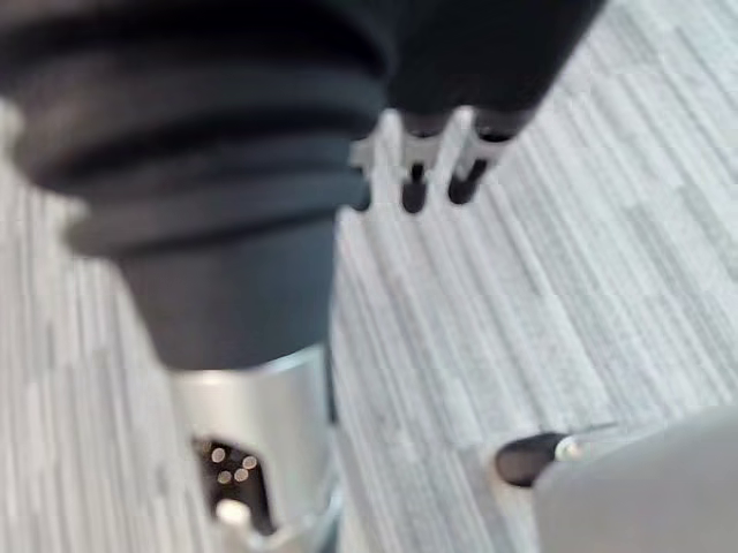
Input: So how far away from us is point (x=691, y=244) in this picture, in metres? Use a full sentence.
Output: From the lens, point (x=691, y=244) is about 0.503 meters away.
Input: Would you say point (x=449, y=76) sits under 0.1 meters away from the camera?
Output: Yes.
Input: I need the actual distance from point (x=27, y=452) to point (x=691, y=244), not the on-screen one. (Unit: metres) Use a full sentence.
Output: Point (x=691, y=244) lies at a distance from point (x=27, y=452) of about 1.467 meters.
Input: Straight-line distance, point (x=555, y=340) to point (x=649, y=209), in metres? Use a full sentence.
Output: Going straight from point (x=555, y=340) to point (x=649, y=209) covers 0.248 meters.
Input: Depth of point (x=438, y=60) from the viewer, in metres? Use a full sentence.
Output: The z-distance from the camera to point (x=438, y=60) is 0.063 meters.
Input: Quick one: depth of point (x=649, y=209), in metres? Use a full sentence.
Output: In camera coordinates, point (x=649, y=209) has a depth of 0.531 meters.
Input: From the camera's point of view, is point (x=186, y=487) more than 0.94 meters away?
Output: No.
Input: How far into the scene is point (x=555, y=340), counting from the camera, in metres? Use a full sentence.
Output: Seen from the camera, point (x=555, y=340) lies at a depth of 0.530 meters.
